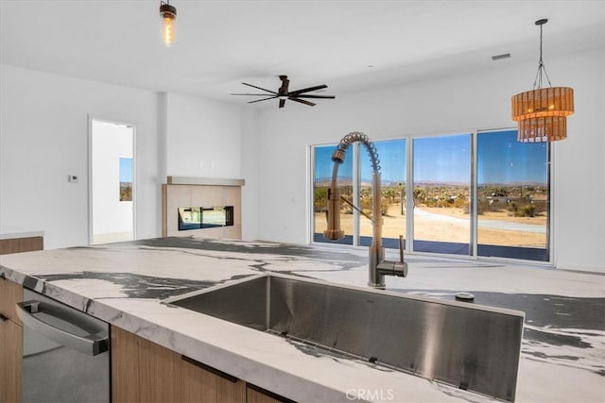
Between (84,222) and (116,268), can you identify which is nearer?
(116,268)

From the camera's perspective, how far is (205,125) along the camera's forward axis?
727 cm

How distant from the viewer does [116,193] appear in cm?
881

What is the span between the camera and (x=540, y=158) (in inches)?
211

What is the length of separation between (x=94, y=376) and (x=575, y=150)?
19.3 ft

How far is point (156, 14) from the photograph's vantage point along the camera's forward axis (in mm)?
3730

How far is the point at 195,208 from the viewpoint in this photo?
706cm

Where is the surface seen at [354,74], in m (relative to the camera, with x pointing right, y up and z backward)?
(0.82, 1.99, -5.77)

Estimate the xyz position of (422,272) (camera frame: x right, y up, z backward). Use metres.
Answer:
(0.44, -0.26, -1.37)

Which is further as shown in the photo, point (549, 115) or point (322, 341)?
point (549, 115)

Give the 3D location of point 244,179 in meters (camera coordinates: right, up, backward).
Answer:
(-1.25, 0.47, -7.94)

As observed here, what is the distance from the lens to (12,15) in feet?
12.2

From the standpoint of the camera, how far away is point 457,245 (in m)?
6.23

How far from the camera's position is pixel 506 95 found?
5.42 meters

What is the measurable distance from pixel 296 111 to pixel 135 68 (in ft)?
10.5

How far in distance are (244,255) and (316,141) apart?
19.2 feet

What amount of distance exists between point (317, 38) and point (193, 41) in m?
1.47

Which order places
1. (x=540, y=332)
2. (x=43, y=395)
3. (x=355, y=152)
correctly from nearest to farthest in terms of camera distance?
(x=540, y=332) → (x=43, y=395) → (x=355, y=152)

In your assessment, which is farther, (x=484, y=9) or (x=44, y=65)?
(x=44, y=65)

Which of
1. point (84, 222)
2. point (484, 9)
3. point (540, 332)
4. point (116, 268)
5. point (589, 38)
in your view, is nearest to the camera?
point (540, 332)

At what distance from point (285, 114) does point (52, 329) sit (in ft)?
23.2

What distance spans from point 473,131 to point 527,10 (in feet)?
7.41

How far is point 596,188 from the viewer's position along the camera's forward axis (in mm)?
4836
